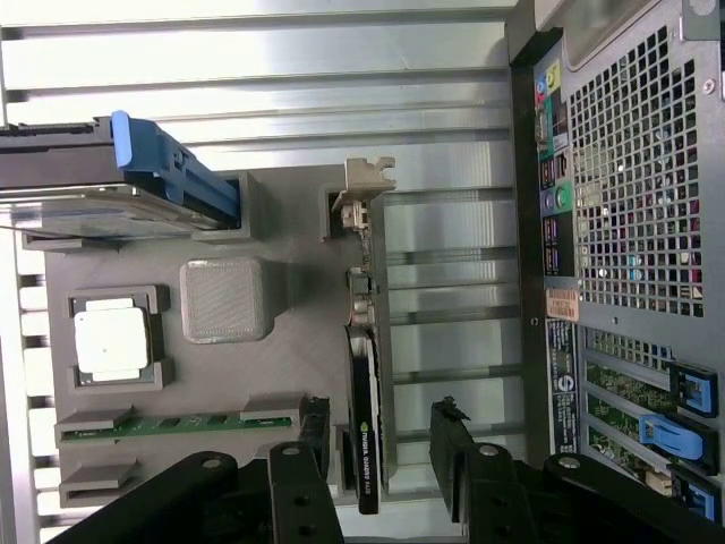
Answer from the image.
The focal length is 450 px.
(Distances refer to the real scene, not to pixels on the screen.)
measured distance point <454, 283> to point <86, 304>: 9.1 inches
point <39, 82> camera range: 11.3 inches
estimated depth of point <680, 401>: 6.6 inches
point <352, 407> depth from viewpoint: 8.5 inches
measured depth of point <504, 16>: 11.5 inches
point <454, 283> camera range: 11.7 inches
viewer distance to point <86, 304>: 10.7 inches
